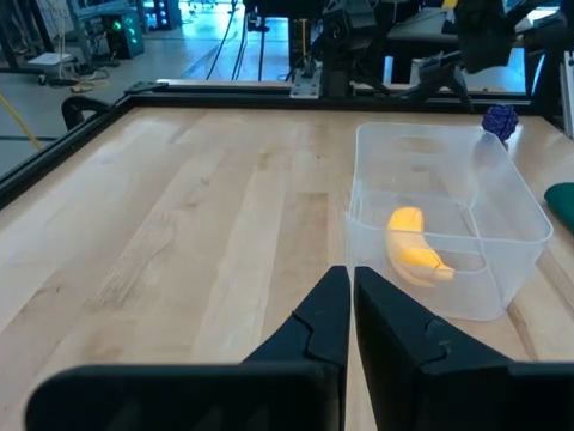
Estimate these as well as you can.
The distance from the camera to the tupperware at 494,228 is 33.2 cm.
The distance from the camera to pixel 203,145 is 55.6 cm.
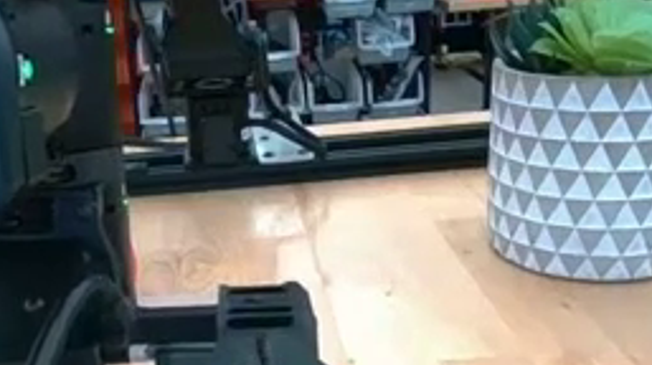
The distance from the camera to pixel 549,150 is 51.9 cm.
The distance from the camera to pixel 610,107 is 49.7 cm.
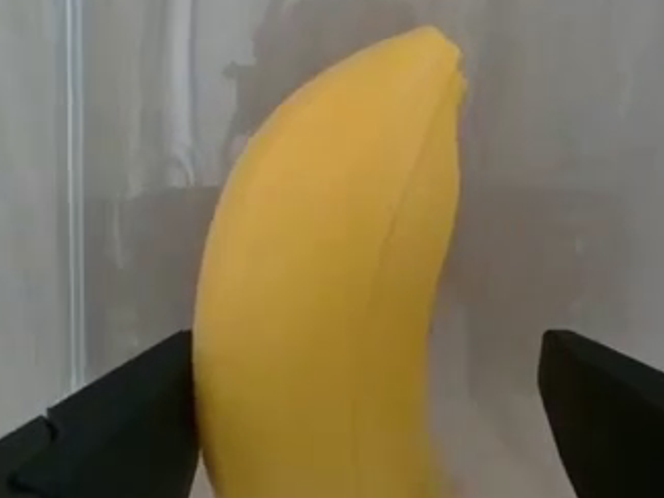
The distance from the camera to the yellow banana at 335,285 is 8.1 cm.
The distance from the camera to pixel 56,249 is 10.9 cm.
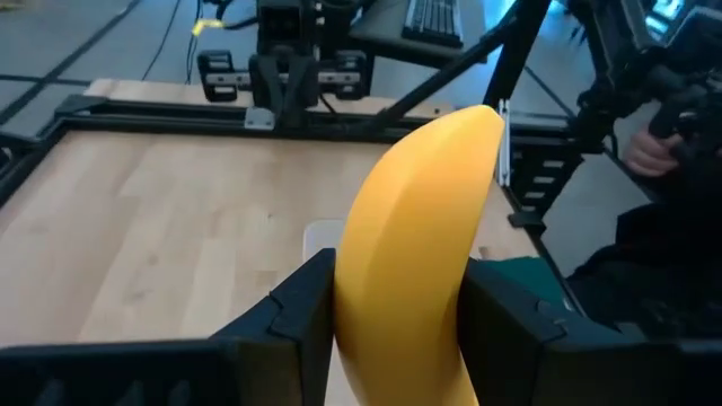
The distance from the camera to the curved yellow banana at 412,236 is 7.5 cm.
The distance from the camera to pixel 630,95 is 65.1 cm.
